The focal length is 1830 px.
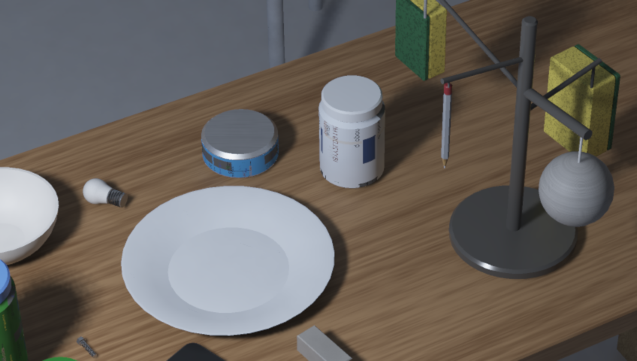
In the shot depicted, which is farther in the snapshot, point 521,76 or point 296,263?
point 296,263

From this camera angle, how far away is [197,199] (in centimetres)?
196.8

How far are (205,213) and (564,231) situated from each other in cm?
38.2

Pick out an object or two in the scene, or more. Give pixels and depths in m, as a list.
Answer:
- ball (576, 189): 1.770 m
- can (240, 144): 2.008 m

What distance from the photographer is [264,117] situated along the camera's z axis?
2041 mm

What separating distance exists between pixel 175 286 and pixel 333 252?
16.8cm

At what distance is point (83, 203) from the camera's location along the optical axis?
6.535ft

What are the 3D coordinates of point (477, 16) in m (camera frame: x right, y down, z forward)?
(0.194, -0.200, 2.233)

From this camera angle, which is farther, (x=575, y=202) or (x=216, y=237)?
(x=216, y=237)

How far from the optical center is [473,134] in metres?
2.07

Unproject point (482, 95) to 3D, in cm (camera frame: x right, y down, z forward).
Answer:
(19.0, -9.9, 212.1)

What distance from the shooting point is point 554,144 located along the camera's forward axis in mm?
2054

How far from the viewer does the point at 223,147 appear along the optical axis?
2004 millimetres

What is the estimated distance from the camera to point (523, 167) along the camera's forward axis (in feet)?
6.14

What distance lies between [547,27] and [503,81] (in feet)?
0.39

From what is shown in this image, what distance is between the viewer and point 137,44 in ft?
11.55

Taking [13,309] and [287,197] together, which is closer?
[13,309]

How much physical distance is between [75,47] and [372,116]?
1.67 metres
